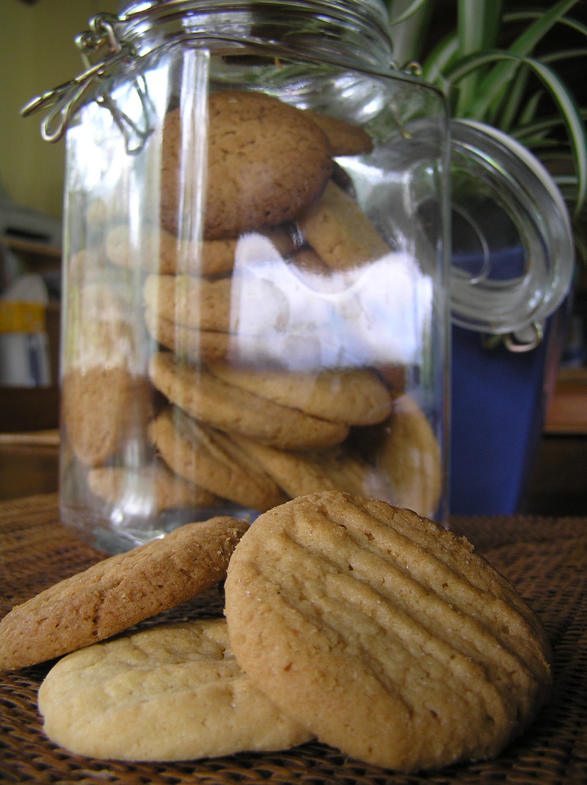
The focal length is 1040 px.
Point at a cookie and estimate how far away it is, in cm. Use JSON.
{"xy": [383, 633], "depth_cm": 22.5}
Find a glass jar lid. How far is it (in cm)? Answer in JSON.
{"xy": [505, 233], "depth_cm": 41.7}
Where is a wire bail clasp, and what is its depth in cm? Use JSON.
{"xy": [96, 87], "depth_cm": 35.5}
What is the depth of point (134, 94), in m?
0.33
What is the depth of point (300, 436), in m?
0.31
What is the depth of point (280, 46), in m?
0.32
